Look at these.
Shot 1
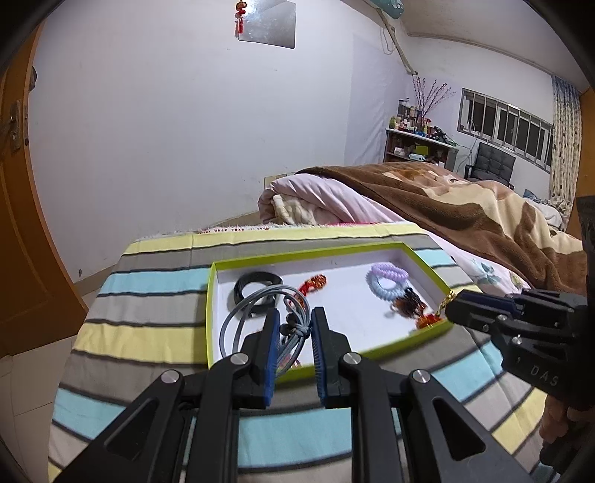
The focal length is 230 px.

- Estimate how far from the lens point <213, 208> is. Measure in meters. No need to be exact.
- Roughly 1.25m.
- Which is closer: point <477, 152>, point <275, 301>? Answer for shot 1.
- Point <275, 301>.
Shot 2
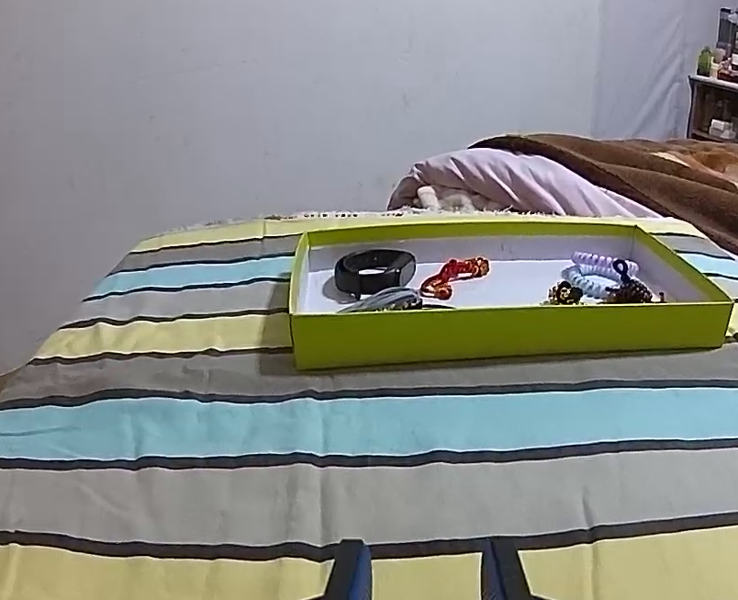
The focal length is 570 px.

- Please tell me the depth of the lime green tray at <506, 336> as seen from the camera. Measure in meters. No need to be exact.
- Roughly 0.31m.
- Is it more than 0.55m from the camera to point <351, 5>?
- Yes.
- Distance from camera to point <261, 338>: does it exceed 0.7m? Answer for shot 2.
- No.
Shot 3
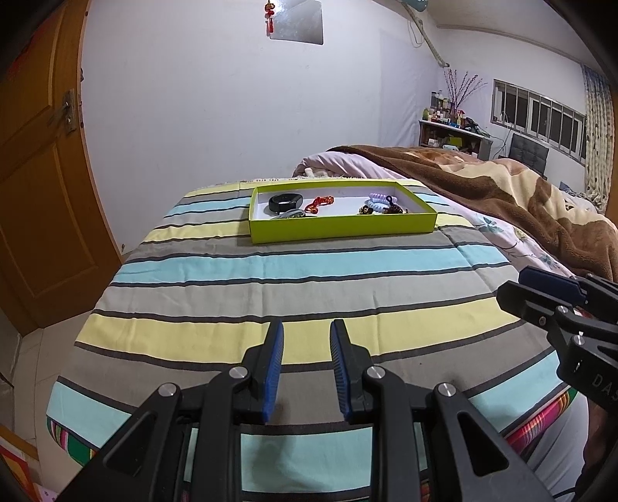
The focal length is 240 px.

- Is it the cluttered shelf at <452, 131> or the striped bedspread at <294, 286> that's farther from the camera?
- The cluttered shelf.
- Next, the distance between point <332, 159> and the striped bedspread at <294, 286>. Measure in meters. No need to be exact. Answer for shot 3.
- Roughly 0.64m.
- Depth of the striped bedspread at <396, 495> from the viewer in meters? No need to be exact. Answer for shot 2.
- Roughly 0.22m.
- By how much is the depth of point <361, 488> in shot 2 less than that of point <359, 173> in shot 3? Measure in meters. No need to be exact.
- 0.46m.
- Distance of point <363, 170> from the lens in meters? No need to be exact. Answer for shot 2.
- Roughly 1.54m.
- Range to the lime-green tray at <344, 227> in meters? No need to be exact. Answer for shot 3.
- Roughly 0.31m.
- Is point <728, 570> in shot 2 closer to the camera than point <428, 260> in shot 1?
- Yes.
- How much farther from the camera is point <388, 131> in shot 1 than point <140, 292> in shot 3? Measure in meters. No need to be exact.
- 1.75m.
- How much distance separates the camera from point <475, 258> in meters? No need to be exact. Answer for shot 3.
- Roughly 0.28m.
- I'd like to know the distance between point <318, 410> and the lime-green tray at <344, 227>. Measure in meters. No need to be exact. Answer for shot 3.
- Roughly 0.23m.
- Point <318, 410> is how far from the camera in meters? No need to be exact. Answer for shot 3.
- Roughly 0.14m.
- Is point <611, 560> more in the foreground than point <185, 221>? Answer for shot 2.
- Yes.
